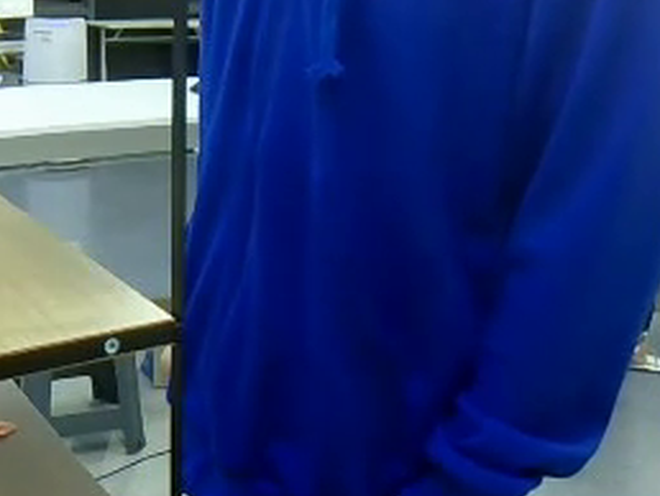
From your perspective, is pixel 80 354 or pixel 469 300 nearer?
pixel 80 354

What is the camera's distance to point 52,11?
593.4 cm

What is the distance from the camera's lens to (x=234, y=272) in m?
0.693

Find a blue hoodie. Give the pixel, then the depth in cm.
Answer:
[448,149], 55.0 cm

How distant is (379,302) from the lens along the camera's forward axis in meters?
0.593

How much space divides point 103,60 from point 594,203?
6100 millimetres

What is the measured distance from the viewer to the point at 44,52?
567.3 centimetres

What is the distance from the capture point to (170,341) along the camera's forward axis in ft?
1.491

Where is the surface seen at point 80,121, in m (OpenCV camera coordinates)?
(-0.530, -0.284, 1.936)

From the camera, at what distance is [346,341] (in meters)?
0.607

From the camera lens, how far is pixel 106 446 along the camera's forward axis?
2.316 metres

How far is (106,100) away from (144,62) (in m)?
4.647

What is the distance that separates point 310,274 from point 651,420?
89.68 inches

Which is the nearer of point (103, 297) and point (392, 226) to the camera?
point (103, 297)

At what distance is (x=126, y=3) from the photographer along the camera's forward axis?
21.799 feet

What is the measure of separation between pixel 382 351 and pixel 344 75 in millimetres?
180

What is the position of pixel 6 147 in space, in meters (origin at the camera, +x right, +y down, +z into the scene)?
(-0.658, -0.222, 1.815)

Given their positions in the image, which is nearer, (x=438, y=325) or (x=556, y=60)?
(x=556, y=60)
